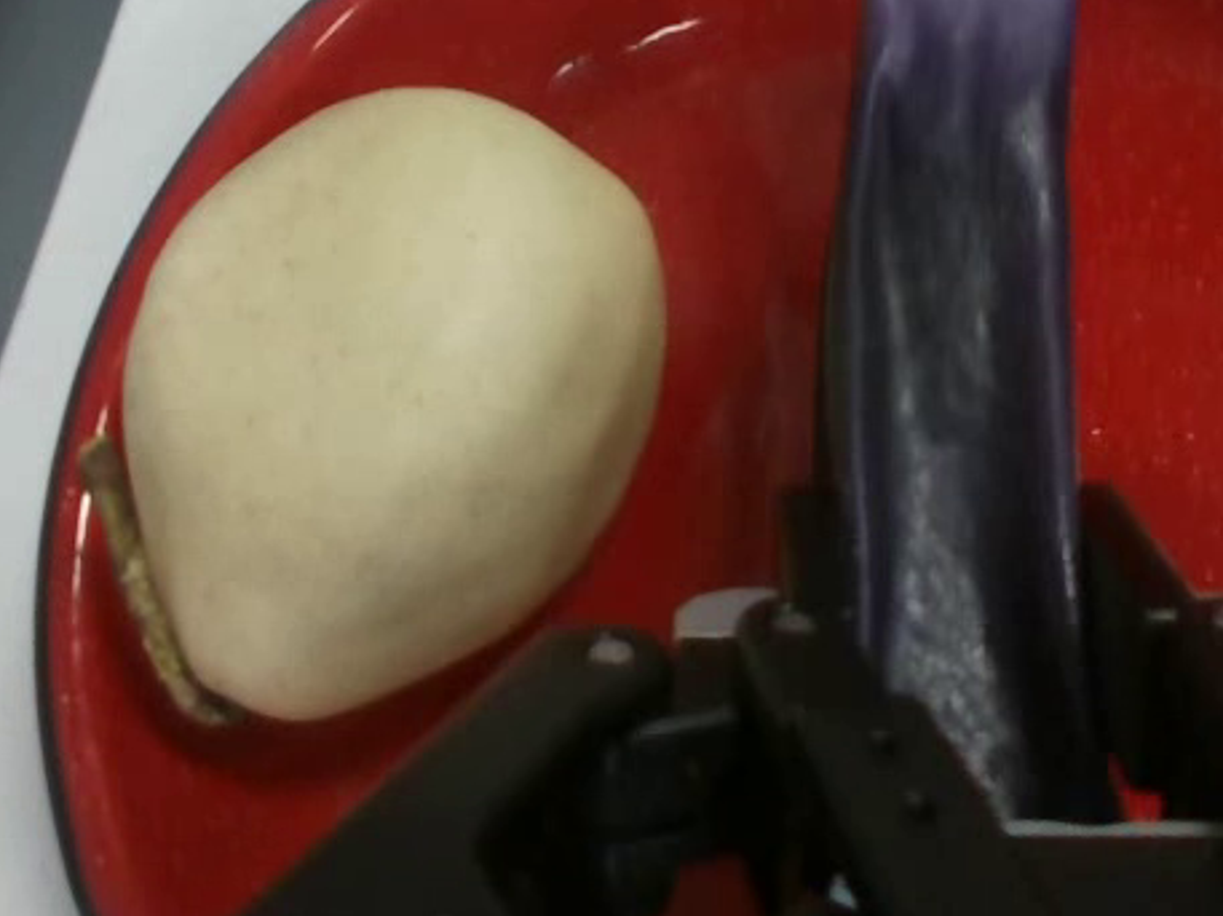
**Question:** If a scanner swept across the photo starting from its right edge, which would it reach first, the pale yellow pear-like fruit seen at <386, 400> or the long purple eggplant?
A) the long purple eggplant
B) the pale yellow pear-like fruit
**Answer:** A

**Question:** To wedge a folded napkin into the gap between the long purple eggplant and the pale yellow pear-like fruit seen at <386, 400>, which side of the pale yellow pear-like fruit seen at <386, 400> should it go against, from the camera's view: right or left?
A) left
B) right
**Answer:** B

